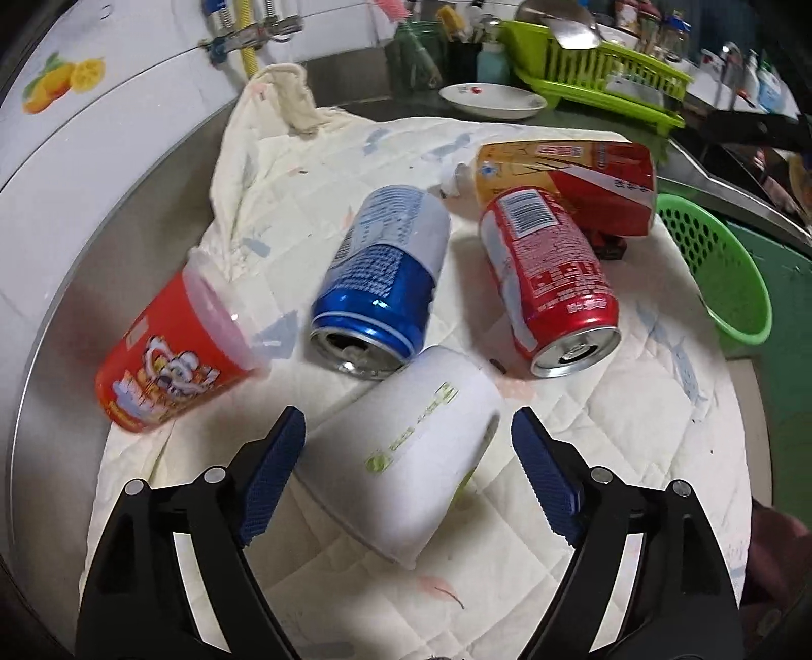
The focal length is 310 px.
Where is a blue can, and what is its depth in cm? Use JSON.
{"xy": [385, 284], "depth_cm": 14.8}
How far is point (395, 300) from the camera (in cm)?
14.7
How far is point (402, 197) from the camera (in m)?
0.179
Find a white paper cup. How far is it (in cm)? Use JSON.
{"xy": [406, 447], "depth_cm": 10.7}
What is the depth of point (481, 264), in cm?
22.9
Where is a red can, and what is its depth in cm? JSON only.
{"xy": [548, 279], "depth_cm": 14.2}
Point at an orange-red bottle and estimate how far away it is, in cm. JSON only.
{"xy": [568, 177], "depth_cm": 17.6}
